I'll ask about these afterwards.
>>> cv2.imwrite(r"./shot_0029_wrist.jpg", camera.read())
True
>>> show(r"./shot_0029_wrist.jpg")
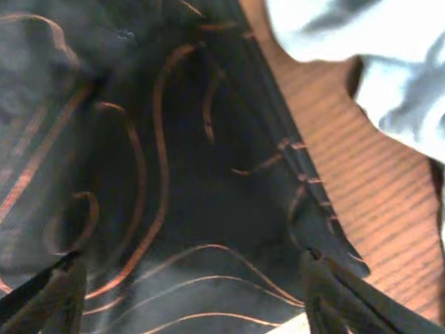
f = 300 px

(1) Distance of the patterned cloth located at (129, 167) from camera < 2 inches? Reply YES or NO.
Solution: NO
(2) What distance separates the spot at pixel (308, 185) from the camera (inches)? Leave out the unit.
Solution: 4.9
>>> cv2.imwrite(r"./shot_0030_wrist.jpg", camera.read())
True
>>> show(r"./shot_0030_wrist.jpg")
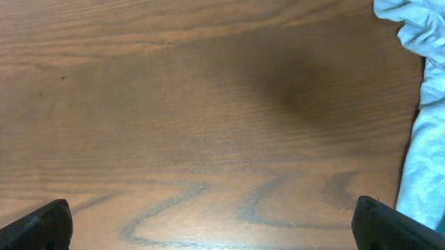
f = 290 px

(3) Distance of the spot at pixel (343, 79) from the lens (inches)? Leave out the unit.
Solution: 12.8
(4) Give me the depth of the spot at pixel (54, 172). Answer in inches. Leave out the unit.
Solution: 14.0
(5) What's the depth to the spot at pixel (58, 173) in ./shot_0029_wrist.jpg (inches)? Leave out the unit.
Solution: 4.5
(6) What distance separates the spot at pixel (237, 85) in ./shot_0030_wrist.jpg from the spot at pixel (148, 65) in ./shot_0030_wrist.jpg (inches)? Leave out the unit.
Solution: 4.7
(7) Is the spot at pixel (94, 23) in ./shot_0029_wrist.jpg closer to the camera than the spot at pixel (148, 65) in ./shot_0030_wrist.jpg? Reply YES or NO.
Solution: YES
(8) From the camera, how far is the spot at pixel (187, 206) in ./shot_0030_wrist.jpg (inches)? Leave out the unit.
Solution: 12.6
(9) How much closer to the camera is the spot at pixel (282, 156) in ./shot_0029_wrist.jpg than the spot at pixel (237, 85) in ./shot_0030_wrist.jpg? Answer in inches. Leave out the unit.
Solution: 8.6
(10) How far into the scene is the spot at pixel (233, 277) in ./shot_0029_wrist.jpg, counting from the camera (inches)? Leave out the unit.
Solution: 4.8
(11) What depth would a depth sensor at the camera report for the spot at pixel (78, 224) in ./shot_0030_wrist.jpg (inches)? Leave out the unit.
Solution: 13.2
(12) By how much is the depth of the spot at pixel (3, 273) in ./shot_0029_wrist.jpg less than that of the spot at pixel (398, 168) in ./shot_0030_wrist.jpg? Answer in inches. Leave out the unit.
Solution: 7.3
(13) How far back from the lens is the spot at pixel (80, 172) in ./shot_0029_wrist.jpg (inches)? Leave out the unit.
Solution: 4.5
